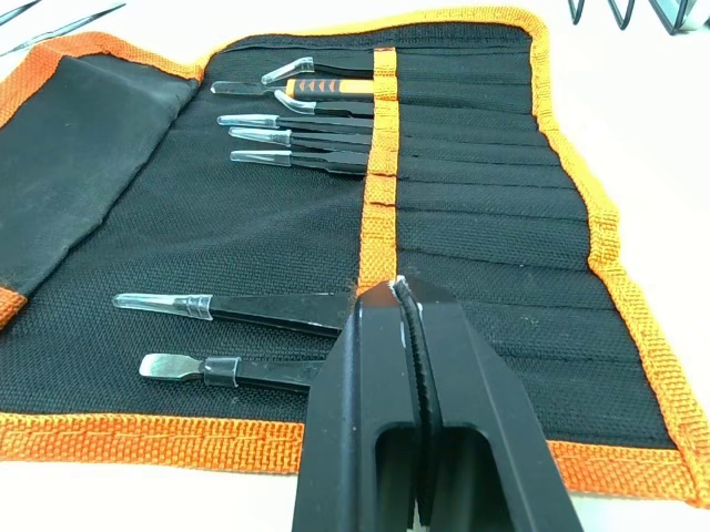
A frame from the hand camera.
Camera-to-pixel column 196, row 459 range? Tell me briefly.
Pixel column 196, row 459 sits 93 millimetres from the camera.
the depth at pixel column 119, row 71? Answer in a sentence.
In camera coordinates, pixel column 119, row 71 has a depth of 189 millimetres.
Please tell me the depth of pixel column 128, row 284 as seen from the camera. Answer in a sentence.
The image puts pixel column 128, row 284 at a depth of 122 millimetres.
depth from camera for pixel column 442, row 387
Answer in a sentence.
The distance between the lens and pixel column 442, row 387 is 61 millimetres.
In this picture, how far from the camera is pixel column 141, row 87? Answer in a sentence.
The camera's distance to pixel column 141, row 87 comes out to 187 millimetres.
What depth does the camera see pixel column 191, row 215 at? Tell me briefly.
Pixel column 191, row 215 is at a depth of 145 millimetres.
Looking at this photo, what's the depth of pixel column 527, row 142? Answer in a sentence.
In this image, the depth of pixel column 527, row 142 is roughly 170 millimetres.
